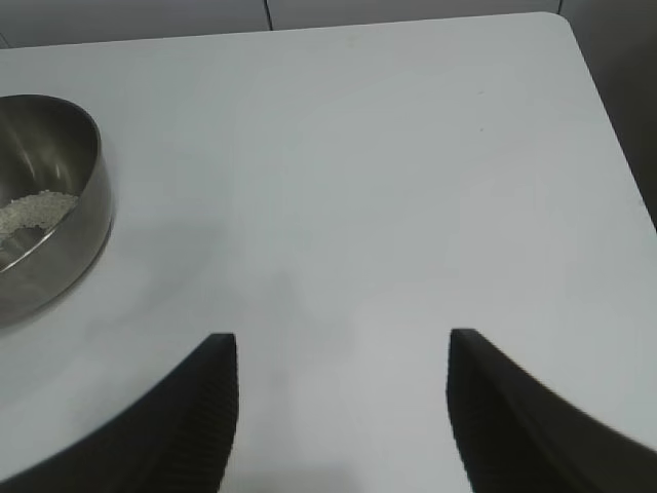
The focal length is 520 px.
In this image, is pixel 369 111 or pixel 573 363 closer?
pixel 573 363

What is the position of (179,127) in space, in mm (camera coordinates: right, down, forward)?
(-146, -102, 504)

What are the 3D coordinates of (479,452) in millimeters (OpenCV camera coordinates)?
(28, 41, 100)

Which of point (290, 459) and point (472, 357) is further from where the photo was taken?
point (290, 459)

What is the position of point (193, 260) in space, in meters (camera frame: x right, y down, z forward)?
(-0.104, 0.019, 0.397)

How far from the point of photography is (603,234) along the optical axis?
0.40m

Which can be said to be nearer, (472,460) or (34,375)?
(472,460)

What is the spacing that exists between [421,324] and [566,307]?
0.10 meters

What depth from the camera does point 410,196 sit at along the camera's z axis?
16.93 inches

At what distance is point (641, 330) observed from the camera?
343 millimetres

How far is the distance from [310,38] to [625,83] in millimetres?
372

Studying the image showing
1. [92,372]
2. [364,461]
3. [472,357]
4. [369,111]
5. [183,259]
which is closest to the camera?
[472,357]

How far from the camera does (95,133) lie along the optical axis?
37.8 cm

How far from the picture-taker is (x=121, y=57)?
0.59 meters

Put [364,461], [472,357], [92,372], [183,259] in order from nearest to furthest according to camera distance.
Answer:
[472,357]
[364,461]
[92,372]
[183,259]

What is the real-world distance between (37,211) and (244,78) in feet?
0.79

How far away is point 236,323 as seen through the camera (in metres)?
0.36

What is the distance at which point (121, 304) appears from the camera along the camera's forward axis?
375 millimetres

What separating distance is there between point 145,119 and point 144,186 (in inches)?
3.81

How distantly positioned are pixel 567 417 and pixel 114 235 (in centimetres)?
39.5

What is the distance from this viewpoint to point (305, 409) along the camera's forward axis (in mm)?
318

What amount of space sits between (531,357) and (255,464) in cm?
18.0

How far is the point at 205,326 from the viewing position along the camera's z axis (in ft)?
1.18
